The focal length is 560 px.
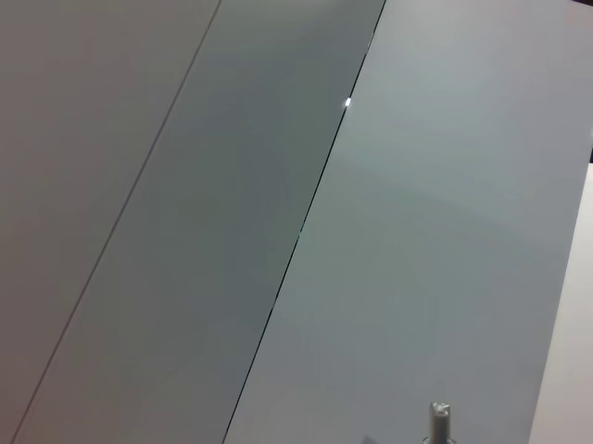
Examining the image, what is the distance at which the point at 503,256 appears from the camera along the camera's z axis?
0.855 m

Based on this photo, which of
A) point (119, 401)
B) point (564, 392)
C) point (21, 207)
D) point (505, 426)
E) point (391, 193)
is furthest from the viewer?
point (564, 392)

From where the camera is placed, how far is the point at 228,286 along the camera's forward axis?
2.341ft

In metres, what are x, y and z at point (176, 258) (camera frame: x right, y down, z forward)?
(-0.119, 0.036, 0.590)

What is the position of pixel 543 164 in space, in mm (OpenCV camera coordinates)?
(397, -94, 892)

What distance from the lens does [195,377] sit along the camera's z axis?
0.683 m

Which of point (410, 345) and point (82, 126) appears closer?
point (82, 126)

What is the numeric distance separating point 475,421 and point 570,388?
1501mm

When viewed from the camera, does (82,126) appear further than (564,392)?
No

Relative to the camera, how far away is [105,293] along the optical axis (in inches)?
19.66

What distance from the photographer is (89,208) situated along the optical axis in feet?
1.514

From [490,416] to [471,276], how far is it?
0.653 feet

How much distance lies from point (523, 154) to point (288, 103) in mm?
402

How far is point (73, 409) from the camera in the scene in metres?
0.494

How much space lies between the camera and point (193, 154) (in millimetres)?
579

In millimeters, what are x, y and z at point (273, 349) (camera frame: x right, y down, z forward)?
(-24, 186, 839)

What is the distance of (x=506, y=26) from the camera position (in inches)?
38.54

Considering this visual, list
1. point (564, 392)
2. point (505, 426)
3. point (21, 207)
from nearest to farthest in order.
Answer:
point (21, 207)
point (505, 426)
point (564, 392)

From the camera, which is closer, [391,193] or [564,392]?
[391,193]

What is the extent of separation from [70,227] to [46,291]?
0.053 meters

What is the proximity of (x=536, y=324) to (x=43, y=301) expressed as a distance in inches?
26.52

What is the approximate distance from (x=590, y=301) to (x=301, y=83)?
182.3 cm

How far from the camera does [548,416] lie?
203.0 cm
